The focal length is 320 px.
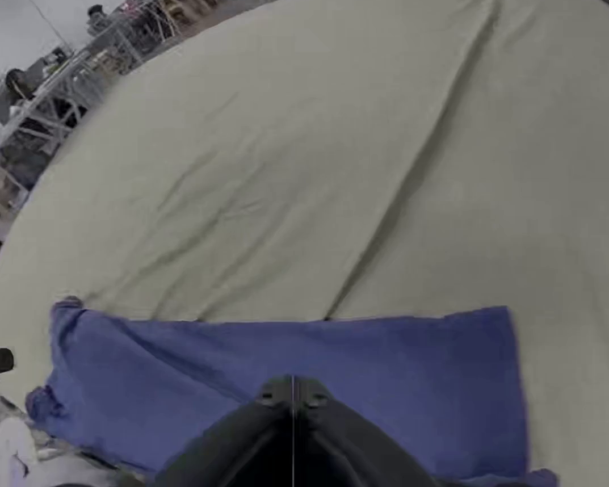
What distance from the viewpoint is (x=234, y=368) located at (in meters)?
0.28

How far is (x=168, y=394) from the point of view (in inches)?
10.55

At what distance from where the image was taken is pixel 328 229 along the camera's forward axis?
0.34 meters

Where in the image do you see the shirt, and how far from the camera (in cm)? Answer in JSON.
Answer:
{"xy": [277, 361], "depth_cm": 27.2}

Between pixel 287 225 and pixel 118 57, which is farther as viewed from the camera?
pixel 118 57

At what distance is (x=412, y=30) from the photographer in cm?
52.3

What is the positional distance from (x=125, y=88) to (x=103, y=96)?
0.29 meters

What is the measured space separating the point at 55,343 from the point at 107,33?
9.071 ft

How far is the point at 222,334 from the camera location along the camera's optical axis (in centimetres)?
30.5

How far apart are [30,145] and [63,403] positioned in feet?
8.38

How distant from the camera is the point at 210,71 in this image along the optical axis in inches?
30.56

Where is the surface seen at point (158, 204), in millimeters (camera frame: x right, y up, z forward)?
(-244, 65, 499)

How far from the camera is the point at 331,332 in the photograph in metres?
0.28

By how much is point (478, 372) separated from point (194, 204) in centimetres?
41.6

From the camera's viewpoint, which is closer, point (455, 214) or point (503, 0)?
point (455, 214)

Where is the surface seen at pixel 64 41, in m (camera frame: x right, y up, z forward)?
(-6.218, 5.286, 5.754)

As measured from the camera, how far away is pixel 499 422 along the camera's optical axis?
0.19 meters
